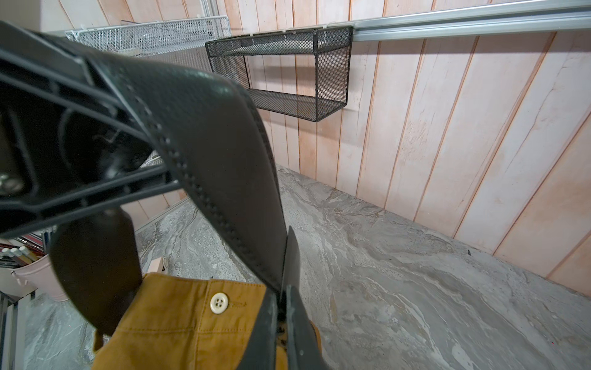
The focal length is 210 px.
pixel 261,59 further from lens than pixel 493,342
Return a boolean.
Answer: True
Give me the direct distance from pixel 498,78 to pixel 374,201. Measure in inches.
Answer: 12.8
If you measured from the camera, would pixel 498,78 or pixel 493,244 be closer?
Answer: pixel 498,78
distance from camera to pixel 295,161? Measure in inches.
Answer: 27.7
